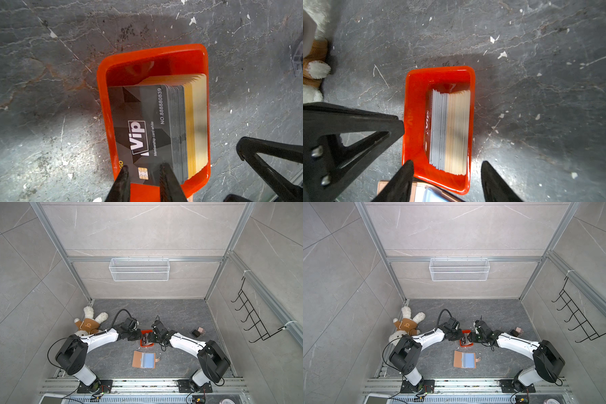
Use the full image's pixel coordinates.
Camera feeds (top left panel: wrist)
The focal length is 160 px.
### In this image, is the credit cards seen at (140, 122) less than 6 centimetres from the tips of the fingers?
yep

